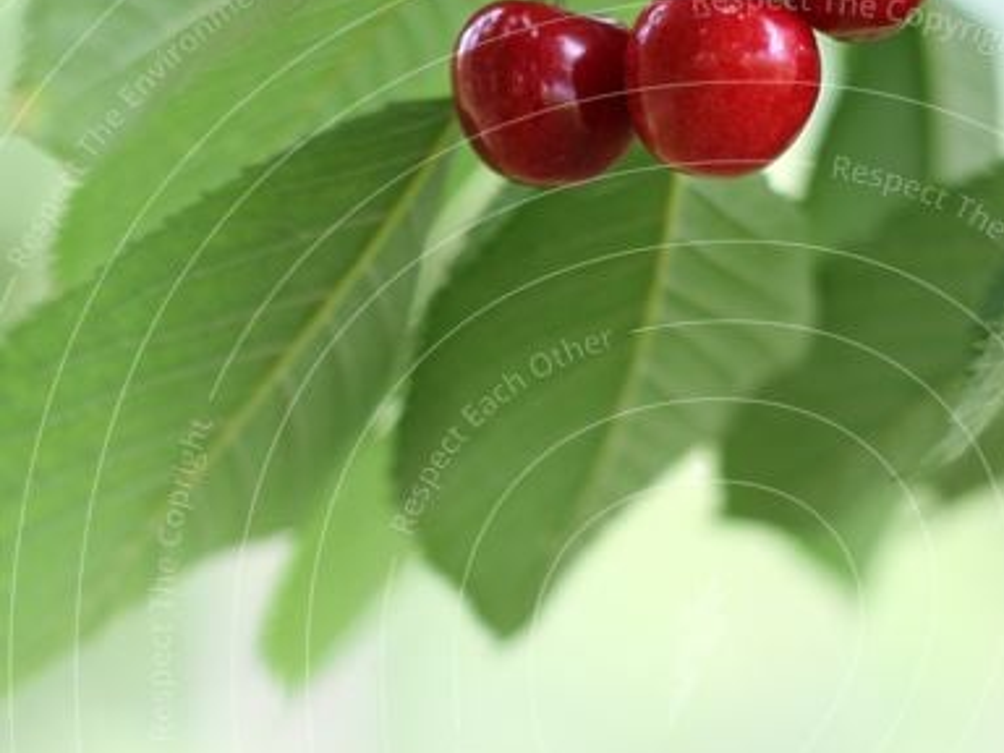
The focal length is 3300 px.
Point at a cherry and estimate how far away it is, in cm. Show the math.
Pixel: (720, 79)
Endpoints: (628, 61), (817, 100)
Size in the image = sqrt((817 - 628)**2 + (100 - 61)**2) = 193 px
True size ~ 2.2 cm
Distance from the camera = focal length * true size / size in the image = 3300 * 2.2 / 193 = 37.6 cm
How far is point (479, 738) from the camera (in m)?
0.481
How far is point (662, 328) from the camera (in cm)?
43.9
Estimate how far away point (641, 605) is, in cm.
47.2
